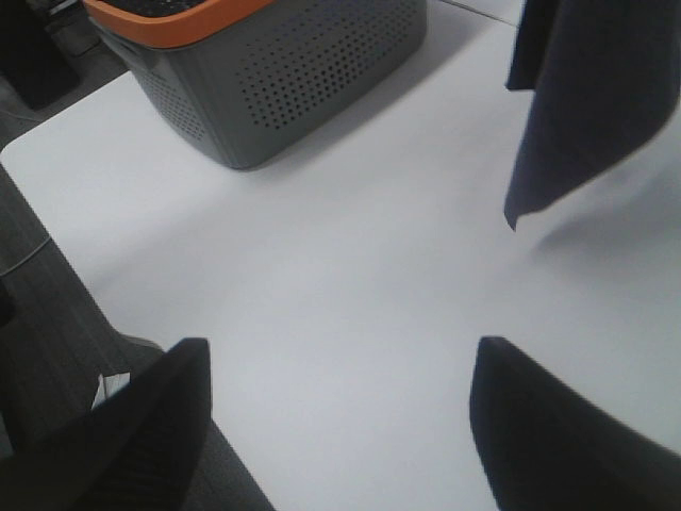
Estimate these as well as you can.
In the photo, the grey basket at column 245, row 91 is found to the left of the gripper.
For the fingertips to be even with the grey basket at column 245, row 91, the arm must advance 0.38 m.
